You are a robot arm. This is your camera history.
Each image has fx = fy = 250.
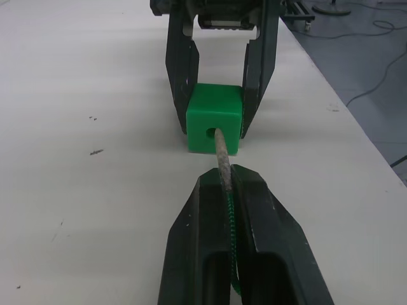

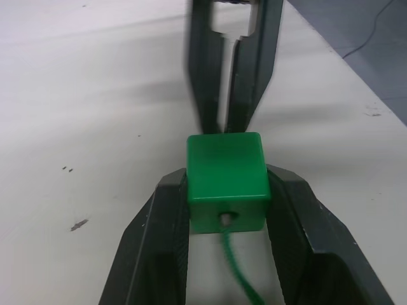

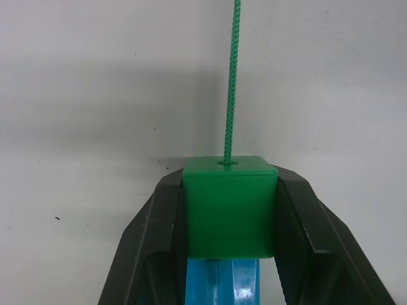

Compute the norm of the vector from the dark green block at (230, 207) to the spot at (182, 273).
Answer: about 0.9 in
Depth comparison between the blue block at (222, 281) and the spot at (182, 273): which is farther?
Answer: the blue block at (222, 281)
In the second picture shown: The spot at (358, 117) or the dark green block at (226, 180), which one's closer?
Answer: the dark green block at (226, 180)
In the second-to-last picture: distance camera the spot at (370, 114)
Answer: about 5.4 in
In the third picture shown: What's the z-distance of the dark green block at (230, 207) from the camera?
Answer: about 3.0 in
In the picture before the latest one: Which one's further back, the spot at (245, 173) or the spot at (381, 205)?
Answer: the spot at (381, 205)
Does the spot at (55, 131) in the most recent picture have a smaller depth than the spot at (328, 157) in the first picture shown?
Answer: yep
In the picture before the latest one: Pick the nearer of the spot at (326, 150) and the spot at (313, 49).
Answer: the spot at (326, 150)
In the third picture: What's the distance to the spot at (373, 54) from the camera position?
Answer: about 3.8 in
